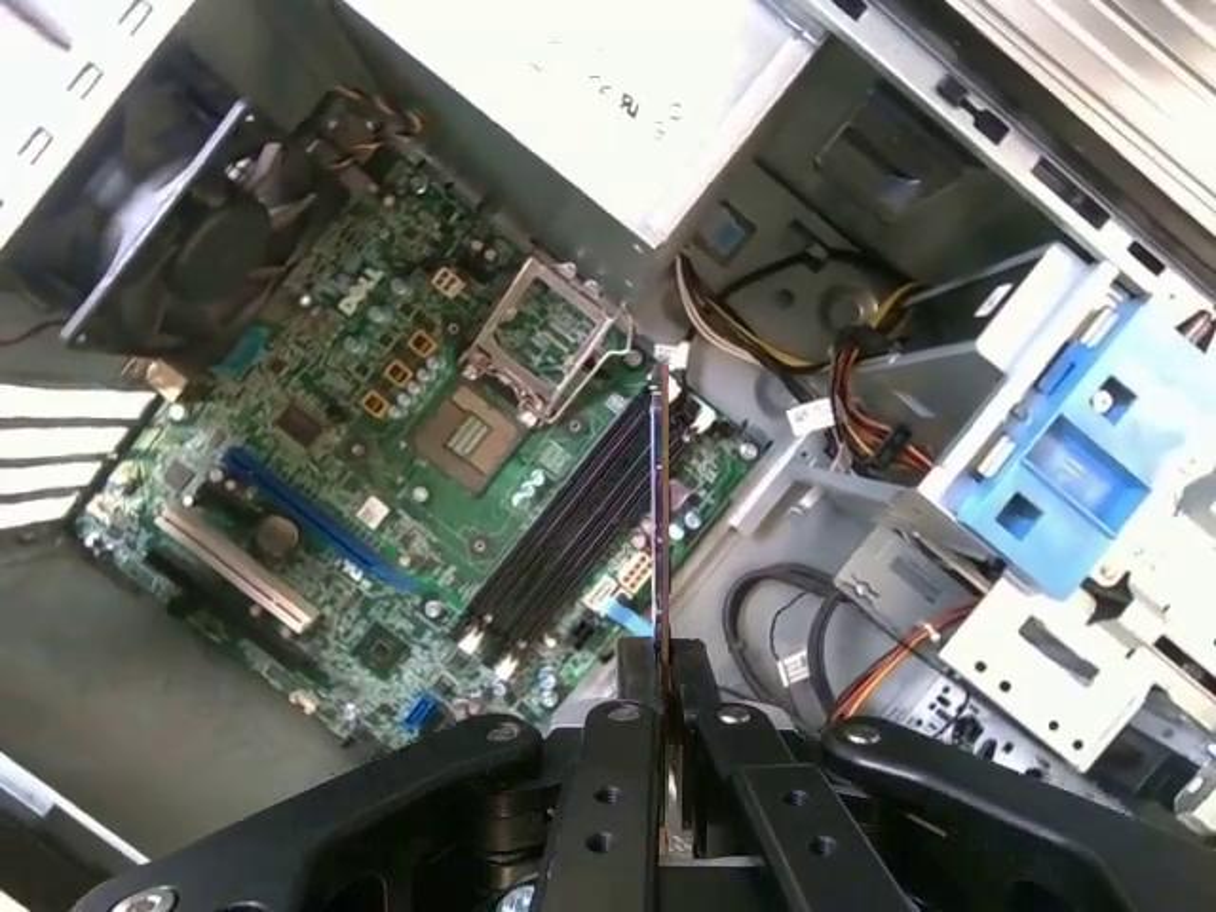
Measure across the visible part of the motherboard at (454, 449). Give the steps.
Actual span ≈ 24.6 cm
Edge pixels: (275, 686), (581, 284)
Span in the image = √((581 − 275)² + (686 − 284)²) = 505 px
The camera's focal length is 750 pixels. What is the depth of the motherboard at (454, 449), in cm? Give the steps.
Distance from the camera = focal length × actual span / span in the image = 750 × 24.6 / 505 = 36.5 cm
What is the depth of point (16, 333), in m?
0.239
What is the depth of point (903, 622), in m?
0.329
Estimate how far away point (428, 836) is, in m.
0.097
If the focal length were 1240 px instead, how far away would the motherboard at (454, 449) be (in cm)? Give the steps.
Distance from the camera = focal length × actual span / span in the image = 1240 × 24.6 / 505 = 60.4 cm
